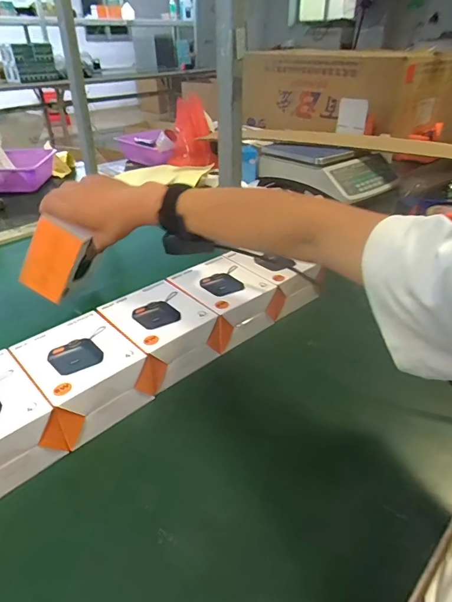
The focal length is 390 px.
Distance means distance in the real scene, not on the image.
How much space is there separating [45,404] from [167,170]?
2.794 feet

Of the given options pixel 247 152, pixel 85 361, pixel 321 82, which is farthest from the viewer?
pixel 321 82

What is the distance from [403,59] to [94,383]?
126.9 cm

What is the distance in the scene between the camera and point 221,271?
538mm

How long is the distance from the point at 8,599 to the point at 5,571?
0.070ft

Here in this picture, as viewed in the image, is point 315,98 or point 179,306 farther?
point 315,98

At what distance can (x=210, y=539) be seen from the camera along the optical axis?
32.3cm

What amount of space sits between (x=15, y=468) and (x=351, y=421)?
324mm

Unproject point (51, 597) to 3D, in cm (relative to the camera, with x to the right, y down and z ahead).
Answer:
(-12.0, 20.4, 27.1)

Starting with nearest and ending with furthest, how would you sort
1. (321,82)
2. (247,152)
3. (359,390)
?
(359,390) → (247,152) → (321,82)

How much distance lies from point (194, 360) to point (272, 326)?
0.127 m

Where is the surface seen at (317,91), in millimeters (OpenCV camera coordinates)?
(312, -714, 1343)

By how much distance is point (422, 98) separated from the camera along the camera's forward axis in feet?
4.203

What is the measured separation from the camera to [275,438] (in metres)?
0.410

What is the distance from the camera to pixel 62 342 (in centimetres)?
41.6

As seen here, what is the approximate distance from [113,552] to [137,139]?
1179 millimetres

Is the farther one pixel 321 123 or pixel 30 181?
pixel 321 123

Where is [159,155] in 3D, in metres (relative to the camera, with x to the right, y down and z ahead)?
(-0.196, -0.425, 1.153)

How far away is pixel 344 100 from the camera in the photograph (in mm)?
1236

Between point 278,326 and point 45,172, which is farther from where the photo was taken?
point 45,172

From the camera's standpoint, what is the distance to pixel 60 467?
36.3cm

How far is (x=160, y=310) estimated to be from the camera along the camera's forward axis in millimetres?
462

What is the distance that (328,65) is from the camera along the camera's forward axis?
1288 millimetres
